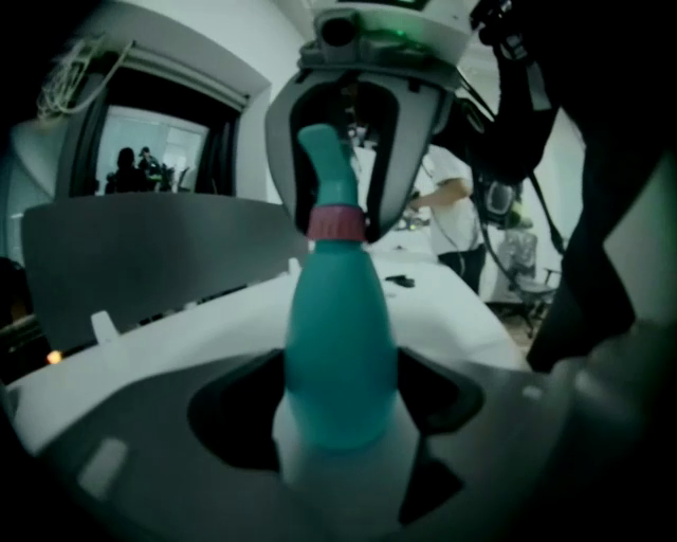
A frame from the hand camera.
Q: How wide is the pink collar at column 336, row 223 where the fingers would close on it, in inches?
A: 0.6 in
Q: Give me the longest visible dimension of the pink collar at column 336, row 223. Measure in inches.
A: 1.0 in
